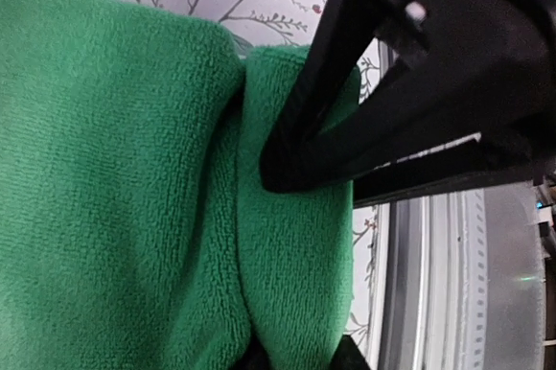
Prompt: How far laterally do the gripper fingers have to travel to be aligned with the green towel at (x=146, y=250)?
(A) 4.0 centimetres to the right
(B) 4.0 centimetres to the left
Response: (B)

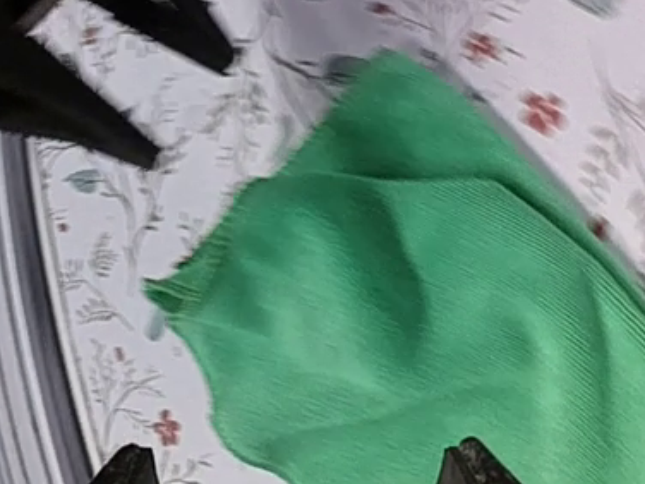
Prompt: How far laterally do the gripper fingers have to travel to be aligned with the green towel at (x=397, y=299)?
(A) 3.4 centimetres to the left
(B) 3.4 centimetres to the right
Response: (B)

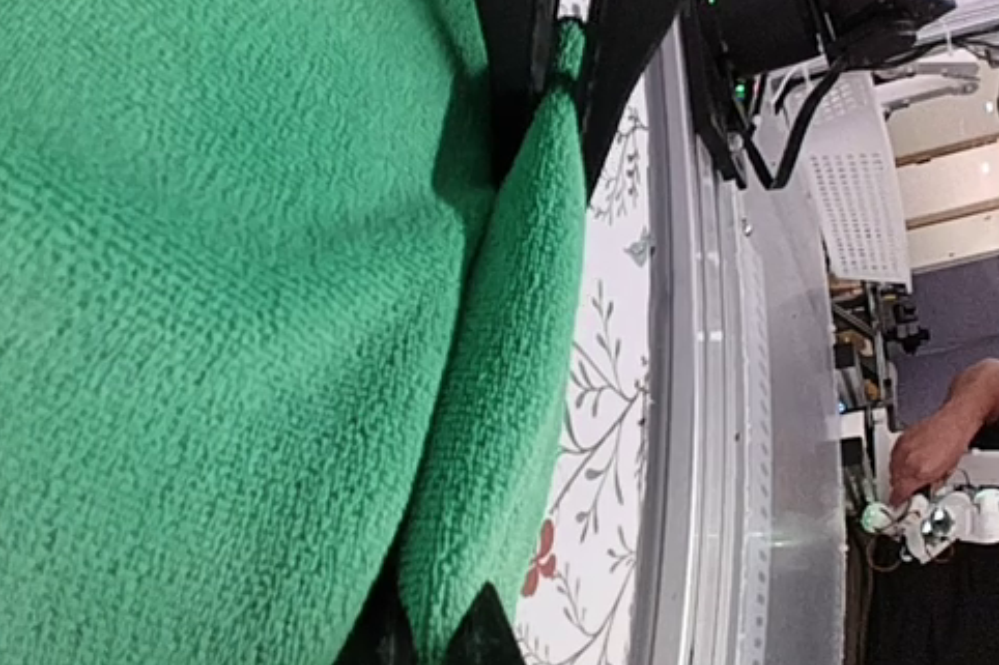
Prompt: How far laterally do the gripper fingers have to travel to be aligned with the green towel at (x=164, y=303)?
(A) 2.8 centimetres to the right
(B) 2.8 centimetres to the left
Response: (B)

